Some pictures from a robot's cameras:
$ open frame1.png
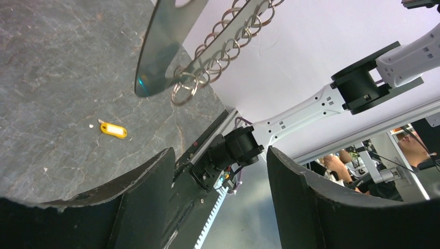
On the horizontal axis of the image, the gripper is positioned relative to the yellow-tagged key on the right.
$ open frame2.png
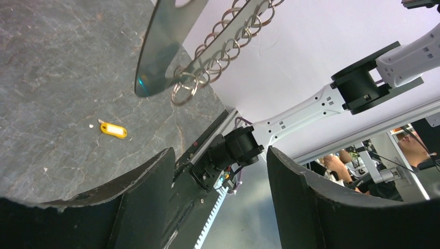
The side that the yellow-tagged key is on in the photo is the left.
